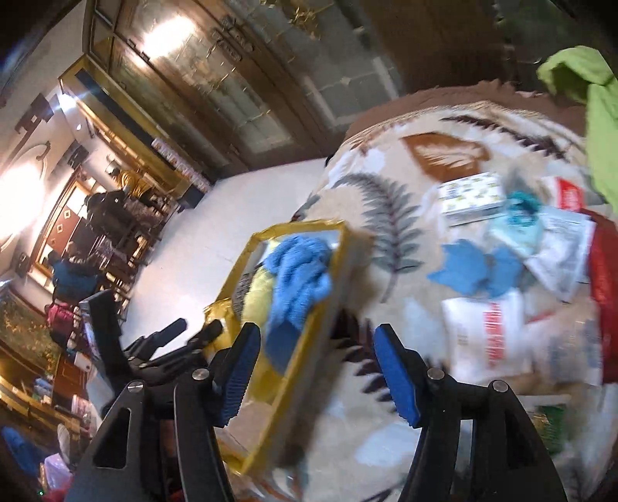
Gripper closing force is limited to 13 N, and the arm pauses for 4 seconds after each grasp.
Point 331,304 is how far from the camera?
Answer: approx. 23.3 centimetres
the depth at the beige leaf-print blanket near 386,201?
Answer: approx. 29.5 centimetres
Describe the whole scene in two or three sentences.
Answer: A gripper with blue-padded fingers is held over a surface covered with a beige leaf-print cloth. A yellow-rimmed container holding blue and yellow fabric stands on the left, while assorted small packets and a light blue item lie on the right. Behind them is a room with a pale floor, glass-paneled doors, bright lights and people in the background.
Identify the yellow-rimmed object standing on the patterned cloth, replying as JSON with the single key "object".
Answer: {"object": "open box or bin"}
Estimate how far from the lens the patterned tissue pack near 471,197 is.
Answer: approx. 19.5 centimetres
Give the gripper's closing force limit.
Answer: 13 N
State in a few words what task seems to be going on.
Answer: Sorting or packing items on a table
